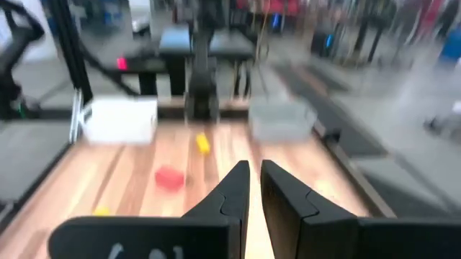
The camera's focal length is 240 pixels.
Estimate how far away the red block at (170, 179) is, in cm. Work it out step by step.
Physical size ≈ 6.9 cm
Edges: (155, 173), (183, 184)
Size in pixels = √((183 − 155)² + (184 − 173)²) = 30 px
Distance = focal length × physical size ÷ size in pixels = 240 × 6.9 ÷ 30 = 55.2 cm
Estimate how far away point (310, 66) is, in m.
4.462
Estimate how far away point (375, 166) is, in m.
1.975
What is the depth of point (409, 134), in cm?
247.1
